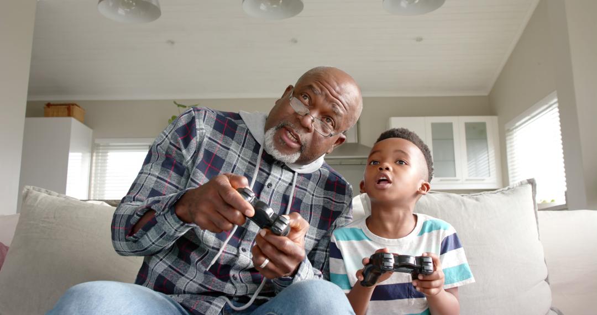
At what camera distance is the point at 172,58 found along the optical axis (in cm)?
564

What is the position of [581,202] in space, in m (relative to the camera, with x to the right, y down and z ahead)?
(1.75, 0.28, 3.00)

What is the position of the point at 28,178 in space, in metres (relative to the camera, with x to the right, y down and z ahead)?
(-3.09, 0.24, 5.57)

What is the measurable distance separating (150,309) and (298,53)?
490 centimetres

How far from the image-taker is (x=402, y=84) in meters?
6.22

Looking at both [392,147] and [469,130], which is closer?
[392,147]

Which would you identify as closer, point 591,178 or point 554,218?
point 554,218

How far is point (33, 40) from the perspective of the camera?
5305 millimetres

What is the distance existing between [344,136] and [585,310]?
1.00m

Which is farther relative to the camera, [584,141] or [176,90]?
[176,90]

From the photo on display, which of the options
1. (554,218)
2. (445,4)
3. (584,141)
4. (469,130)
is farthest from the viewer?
(469,130)

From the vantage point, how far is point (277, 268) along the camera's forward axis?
964 mm

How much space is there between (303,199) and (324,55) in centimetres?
443

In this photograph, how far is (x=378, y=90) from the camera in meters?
6.32

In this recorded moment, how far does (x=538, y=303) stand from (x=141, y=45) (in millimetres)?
4949

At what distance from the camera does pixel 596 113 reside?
2.94 metres

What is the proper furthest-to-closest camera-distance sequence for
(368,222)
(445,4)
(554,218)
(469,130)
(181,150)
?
(469,130) → (445,4) → (554,218) → (368,222) → (181,150)

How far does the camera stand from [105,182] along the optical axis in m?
6.21

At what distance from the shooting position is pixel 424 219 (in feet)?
4.53

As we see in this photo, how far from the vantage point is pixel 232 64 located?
19.0 ft

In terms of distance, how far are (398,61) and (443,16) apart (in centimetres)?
92

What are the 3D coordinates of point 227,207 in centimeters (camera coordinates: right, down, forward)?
(-12, 8, 83)

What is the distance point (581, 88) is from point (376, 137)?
131 inches
